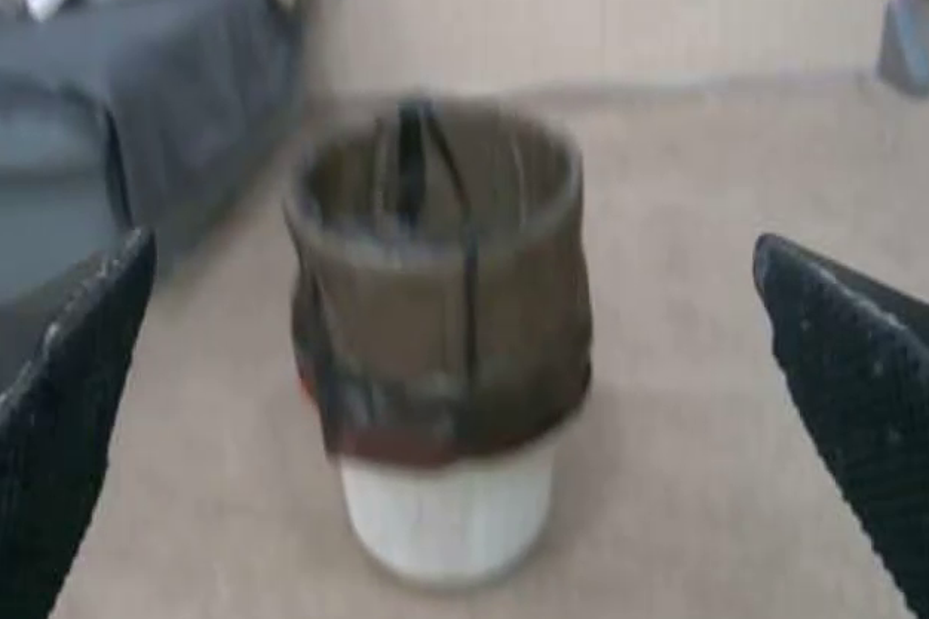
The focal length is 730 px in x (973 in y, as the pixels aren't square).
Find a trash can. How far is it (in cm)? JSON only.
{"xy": [434, 213], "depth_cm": 73.5}
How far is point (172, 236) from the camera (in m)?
1.105
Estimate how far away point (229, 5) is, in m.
1.213
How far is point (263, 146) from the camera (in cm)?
141.1
